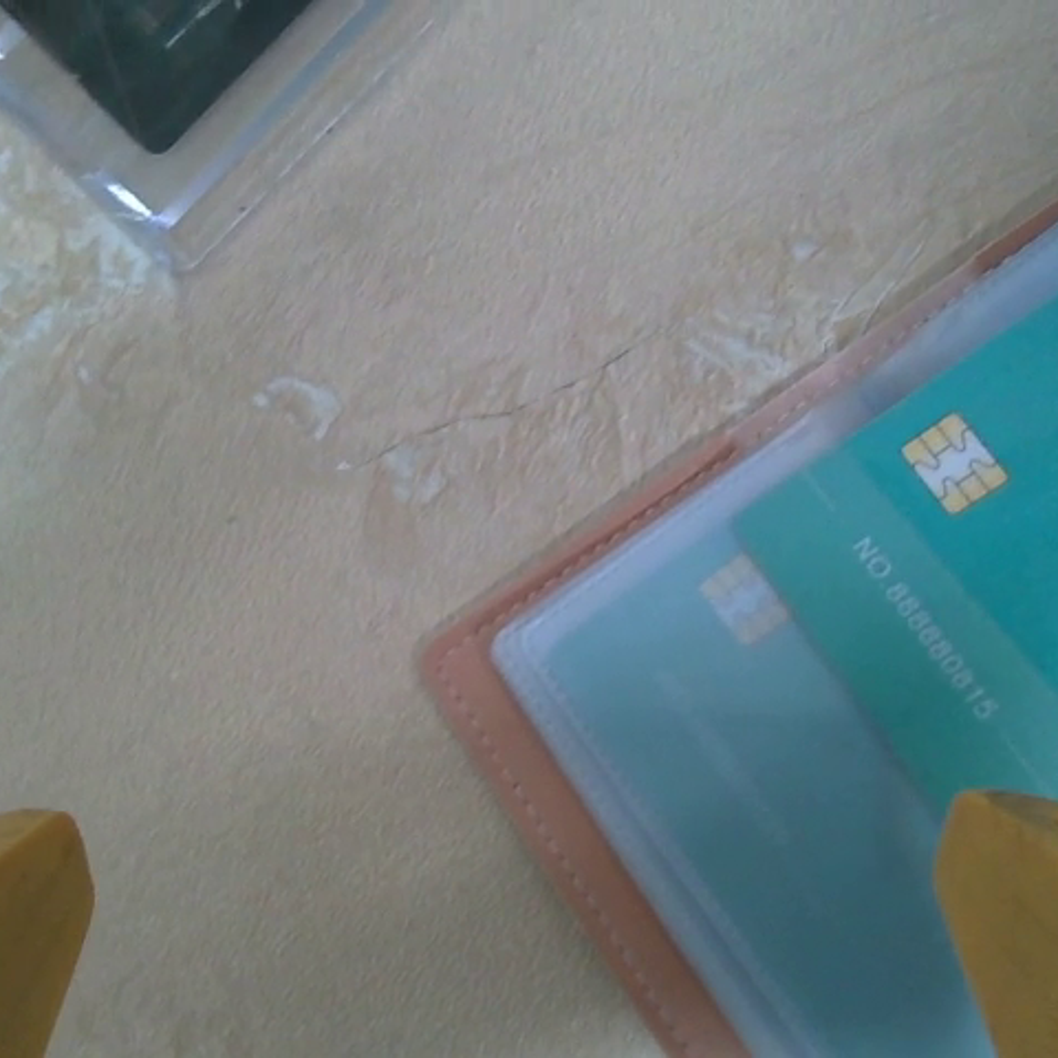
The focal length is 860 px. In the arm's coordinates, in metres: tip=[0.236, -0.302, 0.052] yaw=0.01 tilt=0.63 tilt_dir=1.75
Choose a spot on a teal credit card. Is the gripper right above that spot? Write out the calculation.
Teal credit card: pixel (992, 563)
Going straight down, the gripper lands at: (532, 791)
Error right in the image ≈ 0.061 m
Error up in the image ≈ 0.031 m
Image right, in the arm's axes = (cos(yaw), sin(yaw)) = (cos(0.01), sin(0.01)) = (1.000, 0.010)
Image up, in the arm's axes = (-sin(yaw), cos(yaw)) = (-0.010, 1.000)
Move = error right · image right + error up · image up = 0.061 · (1.000, 0.010) + 0.031 · (-0.010, 1.000) = (0.061, 0.032) m
Target = tip + move = (0.236, -0.302) + (0.061, 0.032) = (0.297, -0.270) m
Distance to move = √(0.061² + 0.032²) = 0.069 m
Lined up (within 0.02 m)? 0.069 ≥ 0.02, so no
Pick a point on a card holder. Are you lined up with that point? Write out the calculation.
Card holder: pixel (704, 986)
Going straight down, the gripper lands at: (532, 791)
Error right in the image ≈ 0.024 m
Error up in the image ≈ -0.025 m
Image right, in the arm's axes = (cos(yaw), sin(yaw)) = (cos(0.01), sin(0.01)) = (1.000, 0.010)
Image up, in the arm's axes = (-sin(yaw), cos(yaw)) = (-0.010, 1.000)
Move = error right · image right + error up · image up = 0.024 · (1.000, 0.010) + (-0.025) · (-0.010, 1.000) = (0.024, -0.025) m
Target = tip + move = (0.236, -0.302) + (0.024, -0.025) = (0.260, -0.327) m
Distance to move = √(0.024² + (-0.025)²) = 0.035 m
Lined up (within 0.02 m)? 0.035 ≥ 0.02, so no
